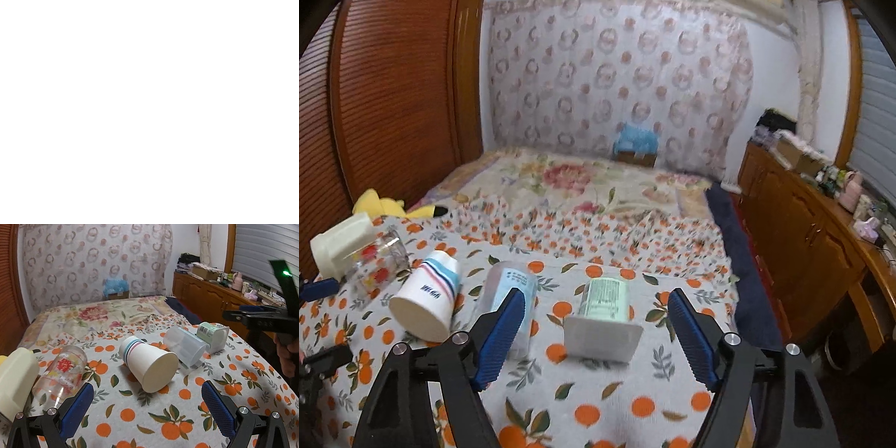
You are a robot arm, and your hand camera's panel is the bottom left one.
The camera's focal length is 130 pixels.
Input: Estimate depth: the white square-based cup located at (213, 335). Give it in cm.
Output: 26.3 centimetres.
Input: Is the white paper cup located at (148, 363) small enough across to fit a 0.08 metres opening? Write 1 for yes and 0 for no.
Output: 1
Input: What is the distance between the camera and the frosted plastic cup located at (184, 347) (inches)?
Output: 9.3 inches.
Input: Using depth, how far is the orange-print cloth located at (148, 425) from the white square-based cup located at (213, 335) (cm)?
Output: 21.8 centimetres.
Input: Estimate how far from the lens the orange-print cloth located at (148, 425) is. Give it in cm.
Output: 15.9 centimetres.
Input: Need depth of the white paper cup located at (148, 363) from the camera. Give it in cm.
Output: 17.1 centimetres.
